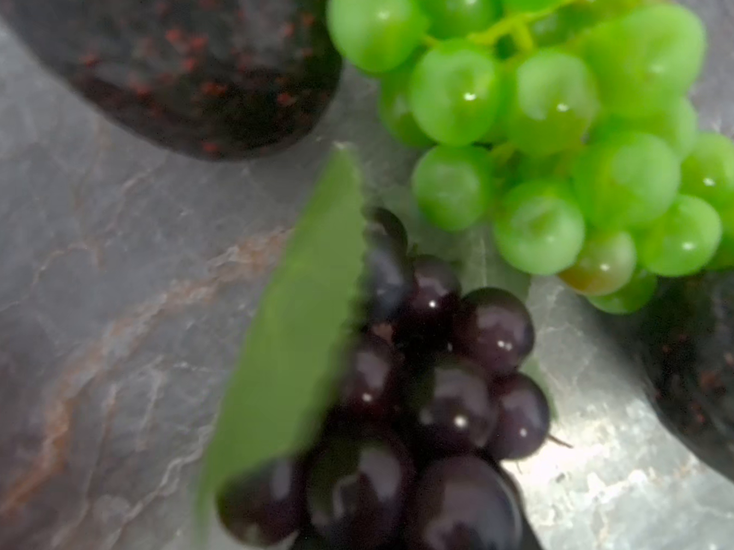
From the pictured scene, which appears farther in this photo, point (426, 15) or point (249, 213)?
point (249, 213)

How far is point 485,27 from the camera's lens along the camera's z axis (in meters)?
0.076

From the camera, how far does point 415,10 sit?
7.0 centimetres

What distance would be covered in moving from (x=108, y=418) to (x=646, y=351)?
0.149 metres

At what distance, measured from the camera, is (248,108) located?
0.243 ft

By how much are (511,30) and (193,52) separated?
64mm

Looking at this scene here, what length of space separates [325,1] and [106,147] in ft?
0.275

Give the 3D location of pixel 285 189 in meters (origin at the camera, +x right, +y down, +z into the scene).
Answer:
(-0.024, -0.025, 0.115)

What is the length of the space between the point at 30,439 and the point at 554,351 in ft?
0.519

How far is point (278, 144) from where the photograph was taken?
8.8cm

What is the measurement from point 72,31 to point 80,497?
11.9cm

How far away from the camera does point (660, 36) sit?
57 millimetres

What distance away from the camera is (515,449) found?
74mm

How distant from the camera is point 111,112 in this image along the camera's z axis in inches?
2.99

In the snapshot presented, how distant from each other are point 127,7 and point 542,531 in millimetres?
154

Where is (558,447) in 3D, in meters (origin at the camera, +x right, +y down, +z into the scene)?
(0.059, 0.049, 0.110)

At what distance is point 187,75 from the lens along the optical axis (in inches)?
2.65

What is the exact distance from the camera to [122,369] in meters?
0.119

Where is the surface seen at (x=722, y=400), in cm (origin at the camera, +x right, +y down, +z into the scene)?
(7.0, 2.3, 6.6)

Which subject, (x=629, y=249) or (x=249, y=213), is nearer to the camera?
(x=629, y=249)

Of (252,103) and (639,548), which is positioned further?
(639,548)
